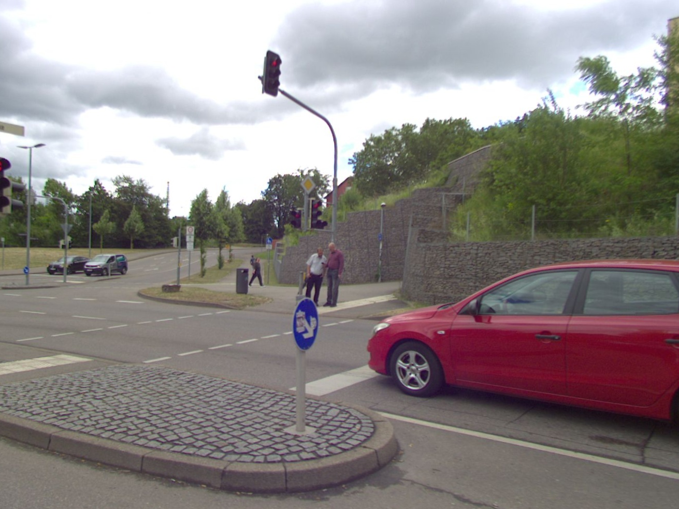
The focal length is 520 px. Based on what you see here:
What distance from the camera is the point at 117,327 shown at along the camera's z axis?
1066 cm

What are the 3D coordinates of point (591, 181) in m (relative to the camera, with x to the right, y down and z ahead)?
(6.53, -1.86, 14.65)

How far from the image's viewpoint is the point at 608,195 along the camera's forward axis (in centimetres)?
1625

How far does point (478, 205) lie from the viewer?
785 inches

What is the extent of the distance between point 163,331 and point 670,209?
12051 mm

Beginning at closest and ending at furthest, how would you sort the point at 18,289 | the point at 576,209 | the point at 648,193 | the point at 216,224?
the point at 648,193
the point at 576,209
the point at 18,289
the point at 216,224

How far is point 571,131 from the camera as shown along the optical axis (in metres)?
15.3

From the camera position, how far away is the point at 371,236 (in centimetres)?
2784

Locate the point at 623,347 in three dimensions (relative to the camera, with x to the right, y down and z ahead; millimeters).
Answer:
(2316, 752, 4624)

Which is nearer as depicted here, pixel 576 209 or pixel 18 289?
pixel 576 209

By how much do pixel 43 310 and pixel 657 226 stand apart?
53.8ft

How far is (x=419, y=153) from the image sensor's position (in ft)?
246

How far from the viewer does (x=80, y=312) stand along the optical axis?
45.5ft

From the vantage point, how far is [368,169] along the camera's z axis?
72.2 metres

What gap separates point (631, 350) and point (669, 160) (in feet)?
37.9

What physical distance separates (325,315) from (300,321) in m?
1.42

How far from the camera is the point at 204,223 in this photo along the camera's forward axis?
36786 mm

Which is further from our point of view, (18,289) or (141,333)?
(18,289)

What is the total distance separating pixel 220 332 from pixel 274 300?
622 cm

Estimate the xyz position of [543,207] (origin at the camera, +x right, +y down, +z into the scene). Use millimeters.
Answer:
(5717, -1301, 15699)

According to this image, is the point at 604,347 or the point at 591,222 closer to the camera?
the point at 604,347

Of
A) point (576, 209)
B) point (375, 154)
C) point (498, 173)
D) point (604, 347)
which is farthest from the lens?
point (375, 154)

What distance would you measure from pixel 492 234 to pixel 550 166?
92.6 inches
